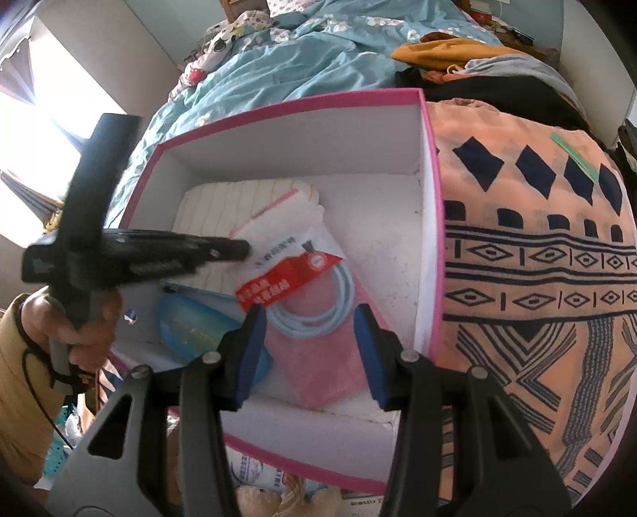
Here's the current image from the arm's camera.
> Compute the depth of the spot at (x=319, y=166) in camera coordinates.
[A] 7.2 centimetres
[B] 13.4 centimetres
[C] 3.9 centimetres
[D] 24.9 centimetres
[D] 24.9 centimetres
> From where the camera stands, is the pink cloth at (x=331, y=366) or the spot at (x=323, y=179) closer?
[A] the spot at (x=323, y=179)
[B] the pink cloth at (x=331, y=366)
[B] the pink cloth at (x=331, y=366)
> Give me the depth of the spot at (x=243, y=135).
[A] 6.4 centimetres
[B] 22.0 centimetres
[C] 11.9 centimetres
[B] 22.0 centimetres
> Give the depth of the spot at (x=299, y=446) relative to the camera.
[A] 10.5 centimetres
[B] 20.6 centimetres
[A] 10.5 centimetres
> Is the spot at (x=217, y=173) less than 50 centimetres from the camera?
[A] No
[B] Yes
[B] Yes
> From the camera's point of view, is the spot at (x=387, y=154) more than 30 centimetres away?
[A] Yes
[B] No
[B] No
